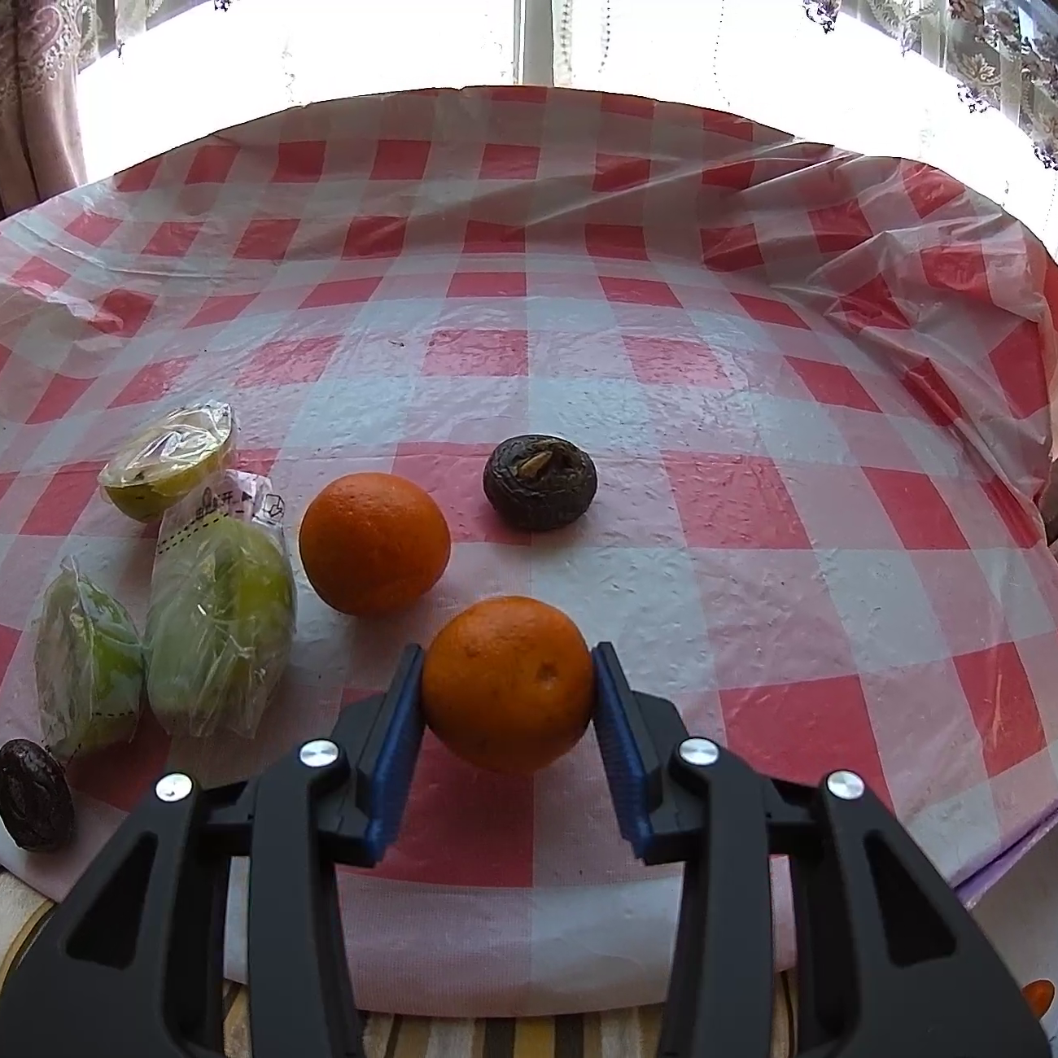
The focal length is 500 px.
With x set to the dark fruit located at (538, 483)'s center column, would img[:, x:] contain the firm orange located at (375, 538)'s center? No
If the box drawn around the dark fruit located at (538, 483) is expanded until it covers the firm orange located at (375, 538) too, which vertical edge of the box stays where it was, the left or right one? Right
